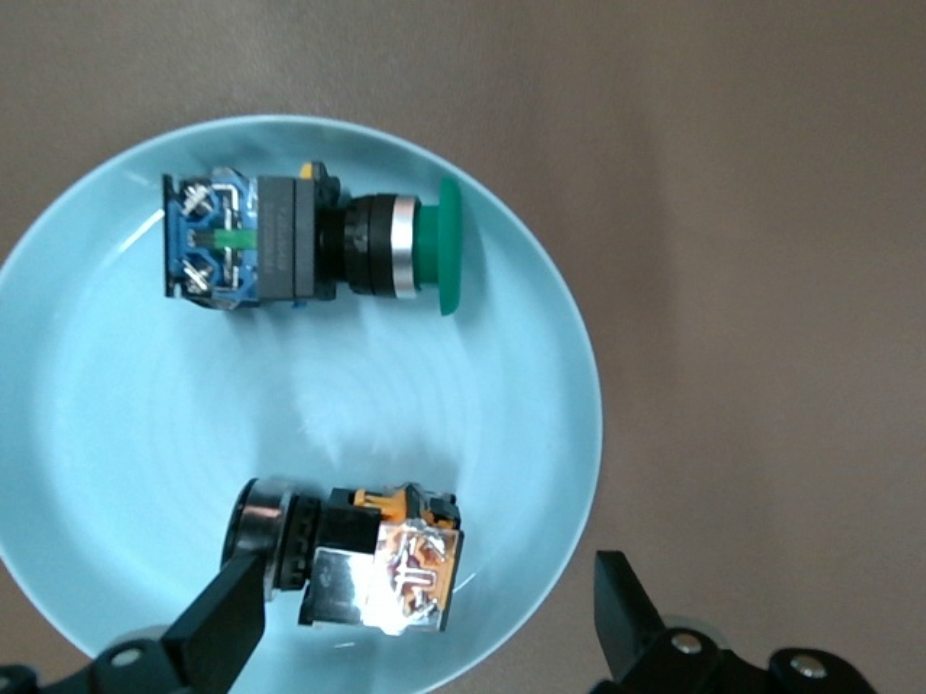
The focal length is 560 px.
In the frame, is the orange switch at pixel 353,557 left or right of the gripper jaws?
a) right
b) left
b
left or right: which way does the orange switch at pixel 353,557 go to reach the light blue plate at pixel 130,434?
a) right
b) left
b
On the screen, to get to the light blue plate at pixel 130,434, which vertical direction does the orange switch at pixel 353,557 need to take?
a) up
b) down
a
